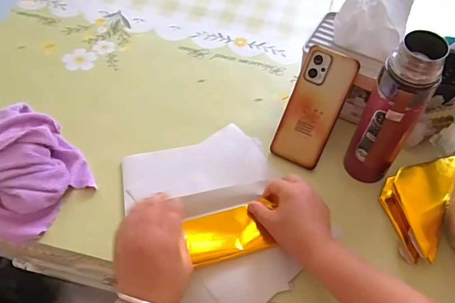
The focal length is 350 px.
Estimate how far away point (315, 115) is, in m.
0.504
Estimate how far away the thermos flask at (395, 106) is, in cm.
43.5
